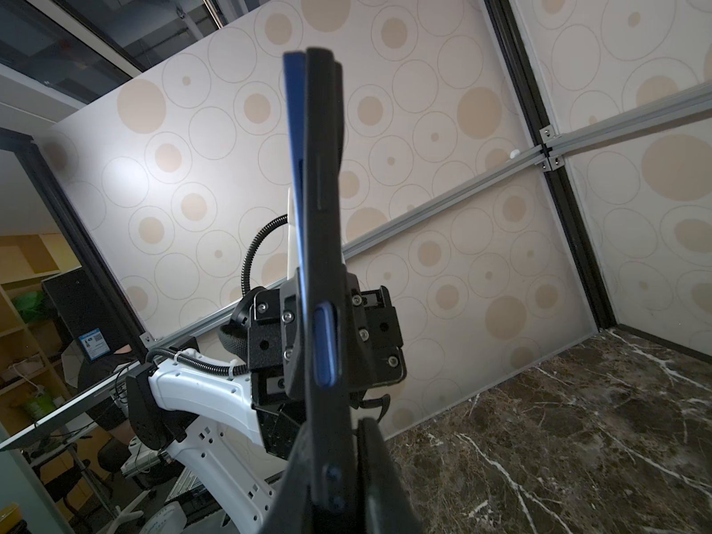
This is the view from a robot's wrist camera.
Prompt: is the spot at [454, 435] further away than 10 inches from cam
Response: yep

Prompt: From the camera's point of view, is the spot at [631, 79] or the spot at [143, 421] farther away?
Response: the spot at [631, 79]

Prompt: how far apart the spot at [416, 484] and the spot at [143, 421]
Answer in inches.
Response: 18.9 inches

